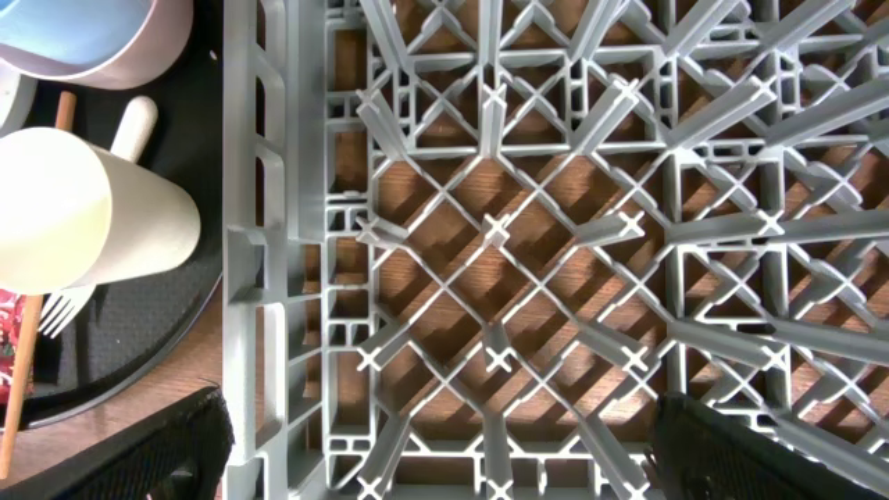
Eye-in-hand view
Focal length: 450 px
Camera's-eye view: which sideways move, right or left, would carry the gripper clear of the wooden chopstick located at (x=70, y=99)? right
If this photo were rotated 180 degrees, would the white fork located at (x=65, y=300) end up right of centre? yes
